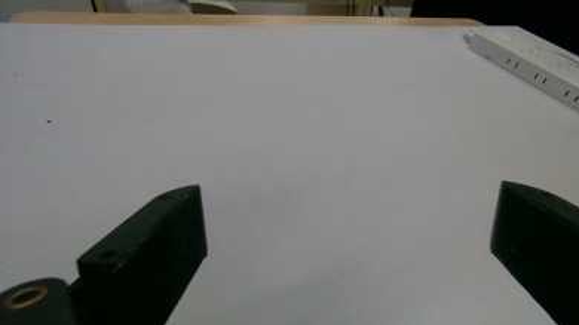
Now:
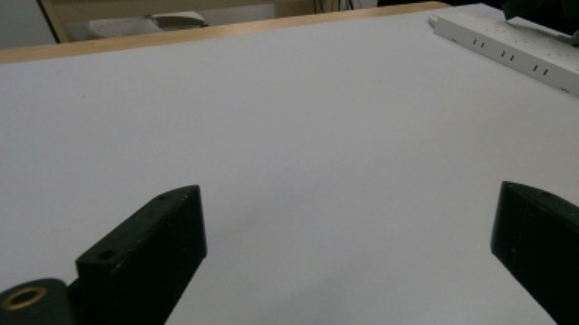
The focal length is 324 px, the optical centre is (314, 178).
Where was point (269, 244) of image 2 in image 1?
[300, 220]
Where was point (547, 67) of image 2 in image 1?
[578, 94]
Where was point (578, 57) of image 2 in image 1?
out of view
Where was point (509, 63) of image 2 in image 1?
[541, 85]
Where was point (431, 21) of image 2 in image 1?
[466, 36]
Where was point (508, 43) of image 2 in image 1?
[542, 66]
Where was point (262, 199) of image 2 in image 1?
[295, 179]
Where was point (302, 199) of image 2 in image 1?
[333, 184]
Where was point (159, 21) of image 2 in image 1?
[193, 7]
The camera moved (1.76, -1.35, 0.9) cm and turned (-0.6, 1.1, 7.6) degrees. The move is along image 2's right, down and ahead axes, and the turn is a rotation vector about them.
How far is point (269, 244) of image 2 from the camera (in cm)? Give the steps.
In image 1: (300, 220)
Lens distortion: small
With the camera's turn undone = (300, 220) rotated by (0.6, -1.1, -7.6) degrees = (299, 218)
Parallax in x = 299 - 269 = 30 px
Pixels from centre = 299 - 314 = -15 px
Depth = (focal length * move right - pixels from centre * move ahead) / parallax = (324 * 1.76 - (-15) * 0.9) / 30 = (570.24 - (-13.5)) / 30 = 583.74 / 30 = 19.5 cm
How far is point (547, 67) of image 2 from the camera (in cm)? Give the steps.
In image 1: (578, 94)
Lens distortion: small
With the camera's turn undone = (578, 94) rotated by (0.6, -1.1, -7.6) degrees = (555, 58)
Parallax in y = 58 - 67 = -9 px, too small to triangulate
Depth ~ 37.6 cm
